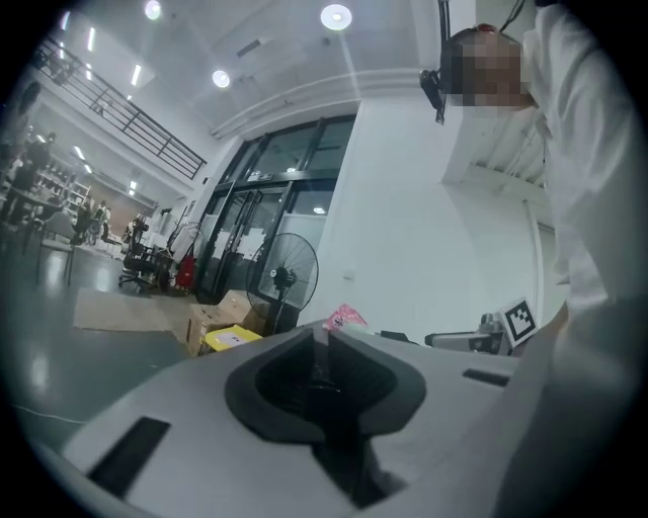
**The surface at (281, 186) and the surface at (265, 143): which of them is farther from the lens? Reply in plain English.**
My answer is the surface at (265, 143).

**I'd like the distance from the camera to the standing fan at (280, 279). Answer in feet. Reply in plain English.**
4.3 feet from the camera.

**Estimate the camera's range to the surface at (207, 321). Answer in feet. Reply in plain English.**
That's 3.7 feet.

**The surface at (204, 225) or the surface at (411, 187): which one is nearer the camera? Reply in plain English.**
The surface at (411, 187) is in front.

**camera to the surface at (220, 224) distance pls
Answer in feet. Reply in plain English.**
Roughly 10.0 feet.

